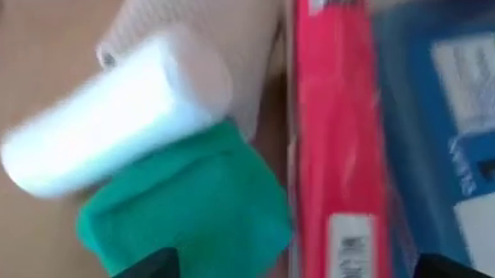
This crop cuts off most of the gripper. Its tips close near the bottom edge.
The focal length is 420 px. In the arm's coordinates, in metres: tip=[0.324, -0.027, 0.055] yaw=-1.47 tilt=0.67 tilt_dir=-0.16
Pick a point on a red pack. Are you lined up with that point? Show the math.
Red pack: pixel (340, 191)
Spot straight below the gripper: (297, 267)
Offset right in the image ~ 0.003 m
Offset up in the image ~ 0.015 m
Image right, in the arm's axes = (cos(yaw), sin(yaw)) = (cos(-1.47), sin(-1.47)) = (0.101, -0.995)
Image up, in the arm's axes = (-sin(yaw), cos(yaw)) = (0.995, 0.101)
Move = offset right * image right + offset up * image up = 0.003 * (0.101, -0.995) + 0.015 * (0.995, 0.101) = (0.015, -0.001) m
Goal = tip + move = (0.324, -0.027) + (0.015, -0.001) = (0.339, -0.028) m
Distance to move = sqrt(0.015**2 + (-0.001)**2) = 0.015 m
Lined up (within 0.02 m)? 0.015 < 0.02, so yes
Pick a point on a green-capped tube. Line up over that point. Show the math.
Green-capped tube: pixel (187, 222)
Spot straight below the gripper: (297, 267)
Offset right in the image ~ -0.029 m
Offset up in the image ~ 0.012 m
Image right, in the arm's axes = (cos(yaw), sin(yaw)) = (cos(-1.47), sin(-1.47)) = (0.101, -0.995)
Image up, in the arm's axes = (-sin(yaw), cos(yaw)) = (0.995, 0.101)
Move = offset right * image right + offset up * image up = -0.029 * (0.101, -0.995) + 0.012 * (0.995, 0.101) = (0.009, 0.030) m
Goal = tip + move = (0.324, -0.027) + (0.009, 0.030) = (0.333, 0.003) m
Distance to move = sqrt(0.009**2 + 0.030**2) = 0.031 m
Lined up before the move (within 0.02 m)? 0.031 >= 0.02, so no
